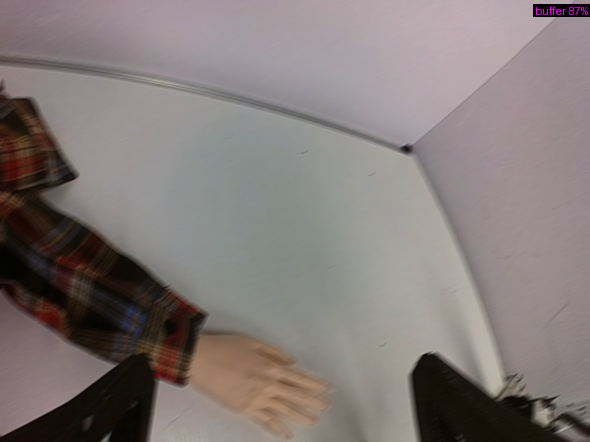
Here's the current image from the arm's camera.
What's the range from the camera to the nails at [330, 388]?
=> Roughly 35.6 centimetres
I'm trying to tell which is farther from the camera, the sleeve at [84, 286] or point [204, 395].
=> Point [204, 395]
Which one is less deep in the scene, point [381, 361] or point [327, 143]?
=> Point [381, 361]
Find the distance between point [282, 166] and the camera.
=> Roughly 52.9 centimetres
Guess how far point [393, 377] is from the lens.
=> Roughly 41.7 centimetres
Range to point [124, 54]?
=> Roughly 44.3 centimetres
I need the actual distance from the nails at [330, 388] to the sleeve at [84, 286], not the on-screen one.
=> Roughly 30.8 centimetres
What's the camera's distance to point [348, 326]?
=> Roughly 42.6 centimetres
